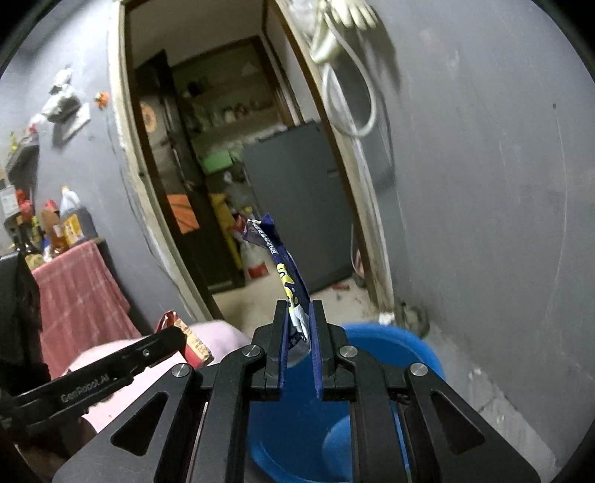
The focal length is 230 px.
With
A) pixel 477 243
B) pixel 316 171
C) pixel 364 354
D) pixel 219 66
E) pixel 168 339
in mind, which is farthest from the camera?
pixel 219 66

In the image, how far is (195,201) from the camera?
4.684 feet

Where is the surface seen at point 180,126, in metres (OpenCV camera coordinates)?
(-0.788, -0.830, 1.268)

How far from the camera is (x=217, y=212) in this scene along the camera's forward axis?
1.557 metres

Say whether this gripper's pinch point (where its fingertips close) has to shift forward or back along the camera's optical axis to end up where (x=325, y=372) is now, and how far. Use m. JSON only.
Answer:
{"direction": "back", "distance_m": 0.059}

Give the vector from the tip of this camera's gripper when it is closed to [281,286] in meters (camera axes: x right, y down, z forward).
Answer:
(-0.092, 0.217, 1.341)

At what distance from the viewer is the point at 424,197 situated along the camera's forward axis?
22.99 inches

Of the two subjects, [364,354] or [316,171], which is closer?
[364,354]

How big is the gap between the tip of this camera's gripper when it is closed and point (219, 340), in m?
0.224

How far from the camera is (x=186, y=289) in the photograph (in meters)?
0.746

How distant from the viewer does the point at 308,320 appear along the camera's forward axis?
0.371 feet

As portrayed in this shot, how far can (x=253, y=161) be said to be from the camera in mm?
984

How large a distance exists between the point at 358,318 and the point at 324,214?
1.719 feet

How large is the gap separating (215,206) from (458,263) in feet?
4.871

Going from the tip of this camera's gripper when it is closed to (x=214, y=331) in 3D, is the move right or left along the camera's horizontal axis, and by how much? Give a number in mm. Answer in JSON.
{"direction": "left", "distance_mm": 125}

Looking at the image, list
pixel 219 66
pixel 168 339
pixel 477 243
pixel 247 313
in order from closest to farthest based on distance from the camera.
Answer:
pixel 168 339
pixel 477 243
pixel 247 313
pixel 219 66

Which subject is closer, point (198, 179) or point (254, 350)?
point (254, 350)

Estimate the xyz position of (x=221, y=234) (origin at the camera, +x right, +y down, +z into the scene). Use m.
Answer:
(-0.516, -0.091, 1.550)

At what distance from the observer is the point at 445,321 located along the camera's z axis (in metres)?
0.650

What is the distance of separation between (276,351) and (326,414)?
43.8 cm

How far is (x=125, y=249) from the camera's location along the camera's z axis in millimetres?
655

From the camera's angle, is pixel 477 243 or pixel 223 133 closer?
pixel 477 243

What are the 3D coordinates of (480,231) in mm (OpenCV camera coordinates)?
(431, -37, 401)

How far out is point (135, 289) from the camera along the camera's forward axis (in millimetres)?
699

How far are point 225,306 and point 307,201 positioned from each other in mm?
910

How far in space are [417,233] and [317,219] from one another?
1.736 feet

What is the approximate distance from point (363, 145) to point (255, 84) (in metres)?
1.551
